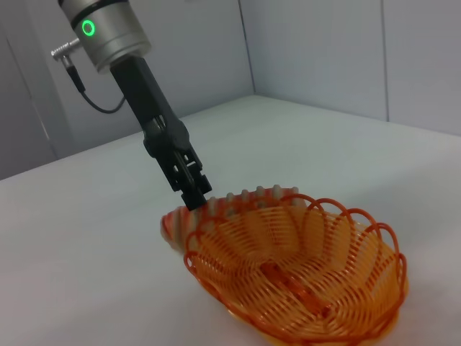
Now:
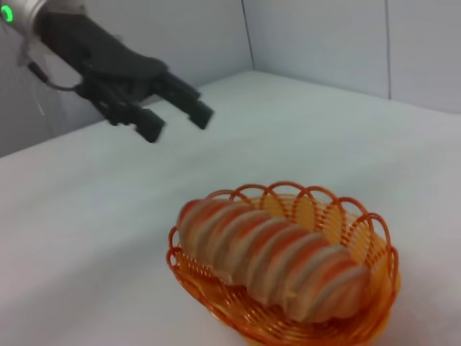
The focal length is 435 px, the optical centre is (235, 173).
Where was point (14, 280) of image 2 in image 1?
[29, 290]
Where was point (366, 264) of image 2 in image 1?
[375, 270]
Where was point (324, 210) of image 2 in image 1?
[333, 221]
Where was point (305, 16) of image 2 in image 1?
[306, 44]
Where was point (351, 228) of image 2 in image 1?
[360, 237]
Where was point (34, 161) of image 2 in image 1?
[41, 179]
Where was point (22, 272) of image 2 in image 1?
[37, 282]
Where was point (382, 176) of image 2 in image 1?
[385, 192]
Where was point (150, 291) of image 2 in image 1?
[166, 298]
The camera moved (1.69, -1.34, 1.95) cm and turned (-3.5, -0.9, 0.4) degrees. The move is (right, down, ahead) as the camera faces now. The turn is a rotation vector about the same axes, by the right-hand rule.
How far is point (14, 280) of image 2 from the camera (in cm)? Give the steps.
Match in image 1: (29, 290)
Lens distortion: small
Without the rotation = (29, 290) rotated by (3.5, 0.9, -0.4) degrees = (41, 263)
Disparity in x = 41 − 14 = 27 px
Pixels from centre = 41 − 235 = -194 px
Depth = (focal length × move right − pixels from centre × move ahead) ÷ disparity = (435 × 1.69 − (-194) × 1.95) ÷ 27 = (735.15 − (-378.3)) ÷ 27 = 1113.45 ÷ 27 = 41.2 cm
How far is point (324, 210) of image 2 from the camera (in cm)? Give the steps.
Match in image 1: (333, 221)
Lens distortion: small
Without the rotation = (333, 221) rotated by (3.5, 0.9, -0.4) degrees = (340, 194)
Disparity in x = 340 − 324 = 16 px
Pixels from centre = 340 − 235 = 105 px
Depth = (focal length × move right − pixels from centre × move ahead) ÷ disparity = (435 × 1.69 − 105 × 1.95) ÷ 16 = (735.15 − 204.75) ÷ 16 = 530.4 ÷ 16 = 33.1 cm
